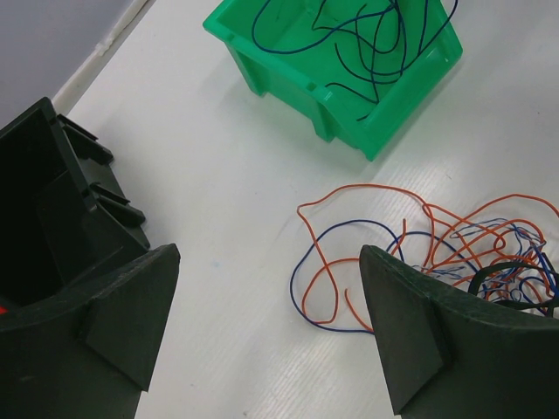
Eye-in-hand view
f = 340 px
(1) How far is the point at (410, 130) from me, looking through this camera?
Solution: Approximately 0.300m.
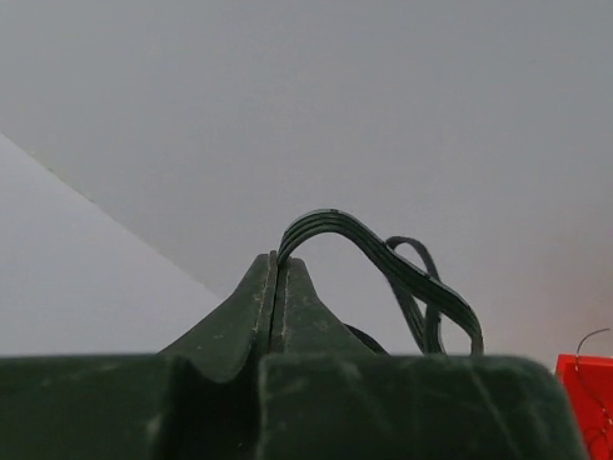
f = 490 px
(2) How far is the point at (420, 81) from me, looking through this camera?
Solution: Approximately 0.384m.
